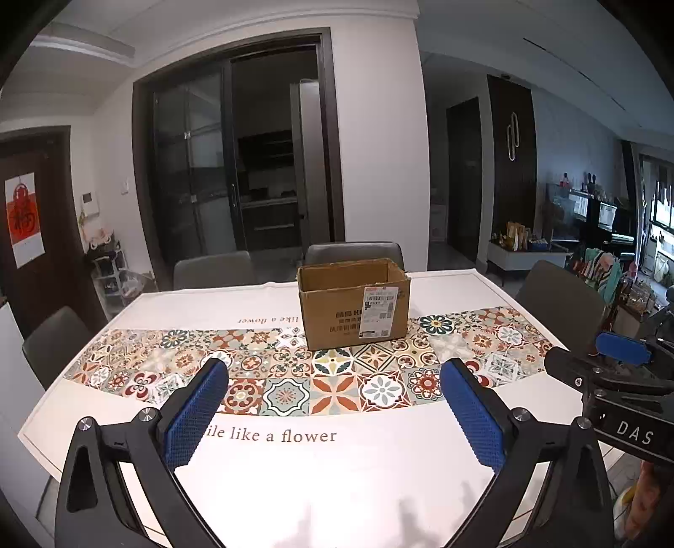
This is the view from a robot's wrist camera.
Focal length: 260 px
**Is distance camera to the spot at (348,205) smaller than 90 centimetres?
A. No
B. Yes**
A

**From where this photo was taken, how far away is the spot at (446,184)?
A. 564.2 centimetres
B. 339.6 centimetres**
B

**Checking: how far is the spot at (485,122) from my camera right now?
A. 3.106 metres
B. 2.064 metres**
B

